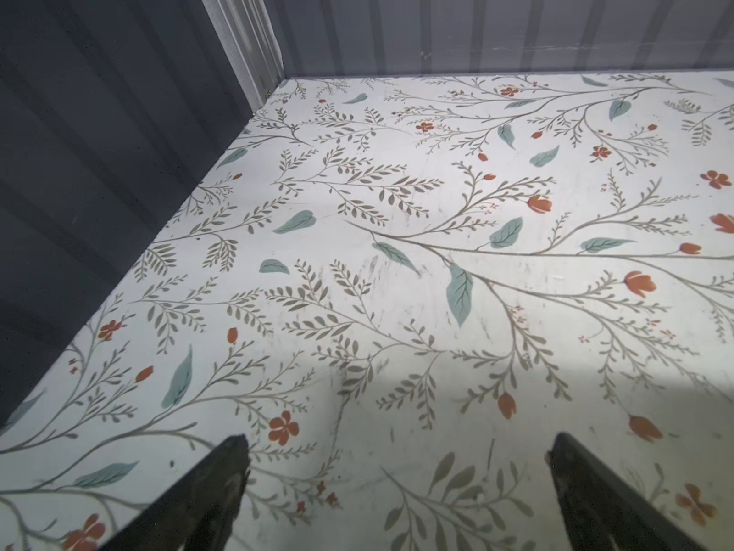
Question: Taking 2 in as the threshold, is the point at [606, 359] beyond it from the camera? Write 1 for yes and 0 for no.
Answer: 1

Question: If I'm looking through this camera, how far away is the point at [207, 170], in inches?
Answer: 14.6 in

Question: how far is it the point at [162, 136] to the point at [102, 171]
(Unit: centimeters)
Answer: 6.7 cm

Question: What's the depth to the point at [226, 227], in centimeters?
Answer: 24.7 cm

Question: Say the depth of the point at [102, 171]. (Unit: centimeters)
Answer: 27.5 cm

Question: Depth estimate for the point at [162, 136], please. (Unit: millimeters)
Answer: 319 mm

